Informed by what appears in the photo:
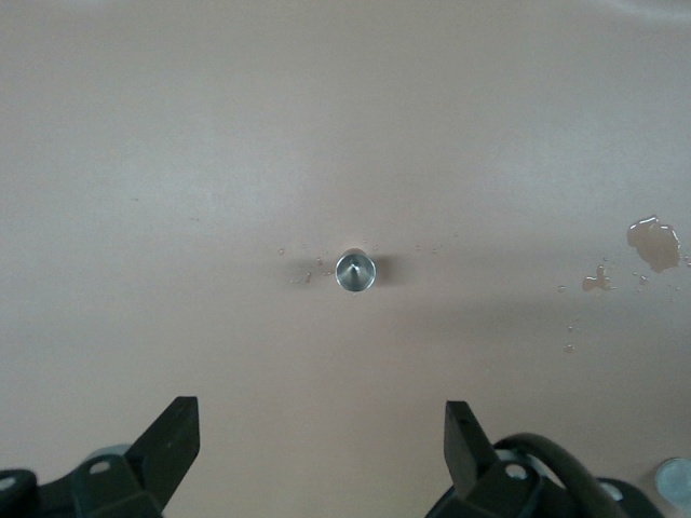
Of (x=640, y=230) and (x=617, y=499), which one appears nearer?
(x=617, y=499)

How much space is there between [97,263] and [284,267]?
28.1 centimetres

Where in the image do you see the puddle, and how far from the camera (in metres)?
(653, 243), 0.612 metres

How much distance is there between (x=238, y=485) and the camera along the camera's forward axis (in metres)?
0.66

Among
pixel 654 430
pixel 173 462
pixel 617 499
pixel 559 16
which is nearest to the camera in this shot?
pixel 617 499

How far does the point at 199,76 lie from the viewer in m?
0.59

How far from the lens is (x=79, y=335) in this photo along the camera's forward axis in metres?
0.64

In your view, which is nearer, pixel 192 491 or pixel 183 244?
pixel 183 244

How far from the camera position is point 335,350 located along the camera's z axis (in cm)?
63.4

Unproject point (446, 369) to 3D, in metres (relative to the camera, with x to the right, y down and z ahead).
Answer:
(0.149, 0.161, 0.637)

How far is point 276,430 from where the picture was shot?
0.65 m

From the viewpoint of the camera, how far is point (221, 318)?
63.0 cm

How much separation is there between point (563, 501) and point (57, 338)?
734 mm

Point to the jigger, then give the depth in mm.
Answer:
(353, 271), 506 mm

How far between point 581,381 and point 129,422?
70.5 cm

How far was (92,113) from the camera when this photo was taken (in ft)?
1.96

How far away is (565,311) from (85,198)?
0.73 m

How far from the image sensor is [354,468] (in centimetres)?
65.7

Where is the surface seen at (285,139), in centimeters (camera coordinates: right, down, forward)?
(-9.0, -17.8, 59.8)
